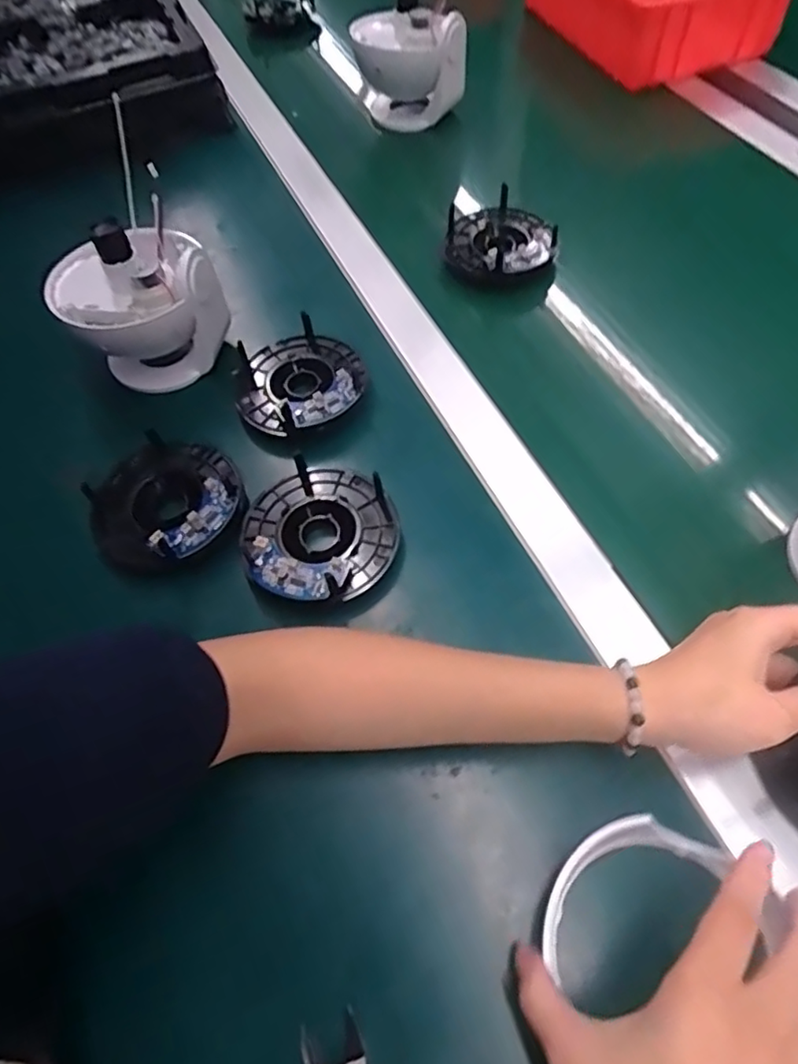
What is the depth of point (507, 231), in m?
0.544
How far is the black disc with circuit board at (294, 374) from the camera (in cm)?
48.4
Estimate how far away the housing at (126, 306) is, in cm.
49.0
